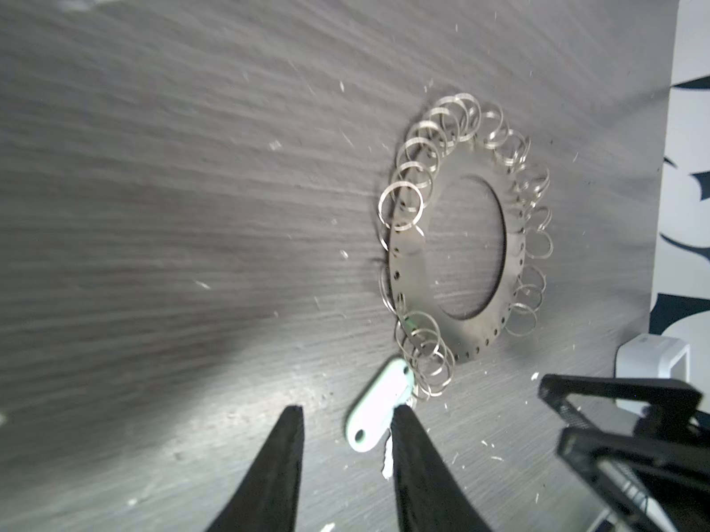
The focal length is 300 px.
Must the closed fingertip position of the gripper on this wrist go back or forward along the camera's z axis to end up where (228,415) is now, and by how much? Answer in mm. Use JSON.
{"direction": "forward", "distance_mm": 20}

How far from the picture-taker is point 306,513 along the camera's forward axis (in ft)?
0.463

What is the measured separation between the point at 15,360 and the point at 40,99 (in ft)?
0.219

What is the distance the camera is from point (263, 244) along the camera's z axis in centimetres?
11.7

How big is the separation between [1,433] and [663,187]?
2.573ft

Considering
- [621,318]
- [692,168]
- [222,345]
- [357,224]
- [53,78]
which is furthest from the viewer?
[692,168]

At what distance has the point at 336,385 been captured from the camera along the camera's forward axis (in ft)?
0.474

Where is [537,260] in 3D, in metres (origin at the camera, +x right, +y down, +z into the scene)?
(0.151, -0.005, 0.254)

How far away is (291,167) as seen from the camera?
12.0cm

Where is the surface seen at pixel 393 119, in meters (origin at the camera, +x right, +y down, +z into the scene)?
(0.020, -0.070, 0.150)

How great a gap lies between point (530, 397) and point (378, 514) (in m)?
0.172

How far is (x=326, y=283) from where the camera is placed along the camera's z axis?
13.6cm

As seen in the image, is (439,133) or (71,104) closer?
(71,104)

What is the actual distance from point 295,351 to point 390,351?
0.186ft

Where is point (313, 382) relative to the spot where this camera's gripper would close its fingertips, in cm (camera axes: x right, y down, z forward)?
(-1.5, 0.2, 4.0)

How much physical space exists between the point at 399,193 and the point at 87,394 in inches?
5.63

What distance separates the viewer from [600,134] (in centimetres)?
31.4

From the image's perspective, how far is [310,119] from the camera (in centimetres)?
12.3

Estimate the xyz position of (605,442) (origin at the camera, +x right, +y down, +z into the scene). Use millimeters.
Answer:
(114, 76, 144)

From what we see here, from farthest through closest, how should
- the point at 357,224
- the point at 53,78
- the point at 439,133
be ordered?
the point at 439,133
the point at 357,224
the point at 53,78

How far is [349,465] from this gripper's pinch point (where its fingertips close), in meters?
0.074

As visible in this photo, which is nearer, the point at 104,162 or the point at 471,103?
the point at 104,162

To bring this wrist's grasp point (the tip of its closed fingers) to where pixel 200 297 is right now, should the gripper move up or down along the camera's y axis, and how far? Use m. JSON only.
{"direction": "up", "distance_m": 0.037}

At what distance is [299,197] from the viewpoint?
0.124m

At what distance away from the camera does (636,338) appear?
17.25 inches

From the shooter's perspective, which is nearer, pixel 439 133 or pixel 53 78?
pixel 53 78

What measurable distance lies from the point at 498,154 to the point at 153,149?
0.664 feet
